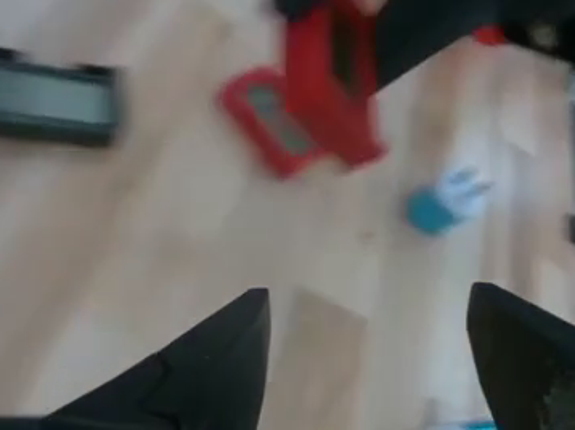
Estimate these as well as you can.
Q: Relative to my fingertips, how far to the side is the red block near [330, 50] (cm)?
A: left: 1.0cm
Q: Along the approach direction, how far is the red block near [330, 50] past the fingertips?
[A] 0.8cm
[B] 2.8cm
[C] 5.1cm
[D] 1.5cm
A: [C]
